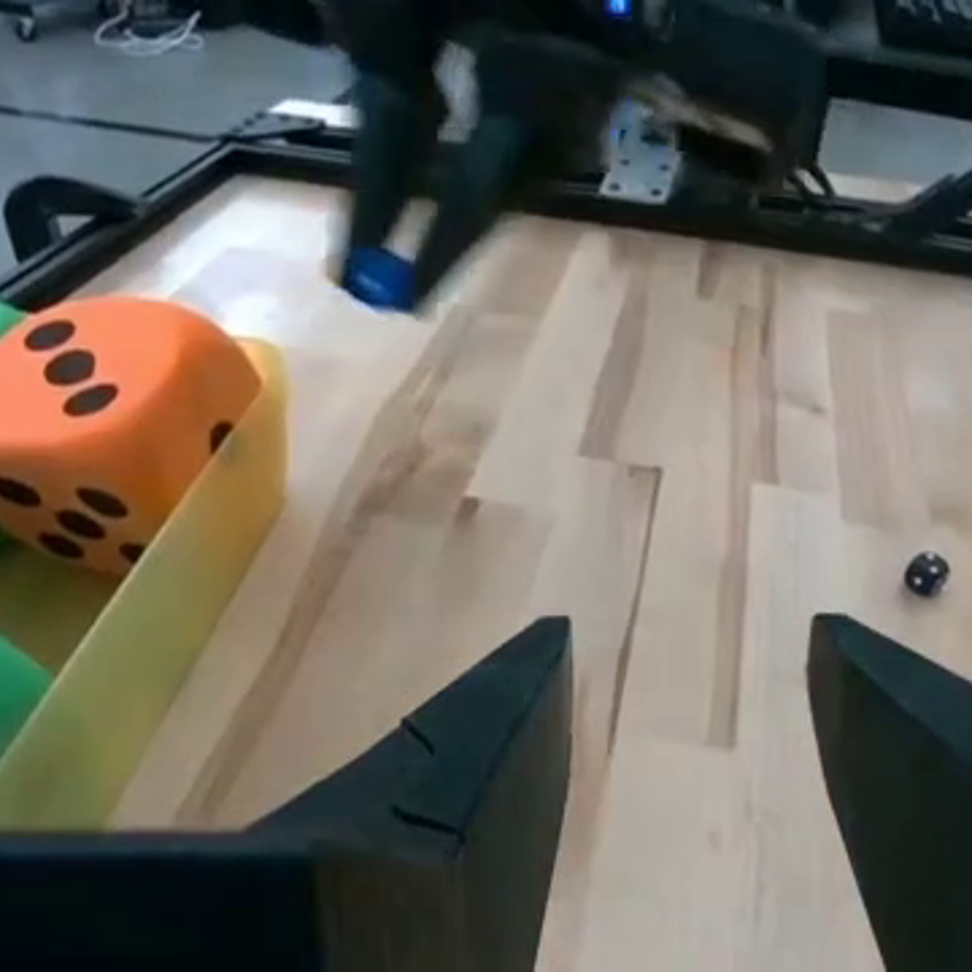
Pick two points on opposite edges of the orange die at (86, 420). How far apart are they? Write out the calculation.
Real size ≈ 10.2 cm
Edges: (7, 530), (171, 303)
Size in pixels = √((171 - 7)² + (530 - 303)²) = 280 px
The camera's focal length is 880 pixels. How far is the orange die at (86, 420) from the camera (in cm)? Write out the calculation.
Distance = focal length × real size / size in pixels = 880 × 10.2 / 280 = 32.1 cm
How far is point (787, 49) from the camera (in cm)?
21.6
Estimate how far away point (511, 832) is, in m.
0.070
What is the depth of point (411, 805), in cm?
6.1
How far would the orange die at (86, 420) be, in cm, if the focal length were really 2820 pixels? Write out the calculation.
Distance = focal length × real size / size in pixels = 2820 × 10.2 / 280 = 102.7 cm
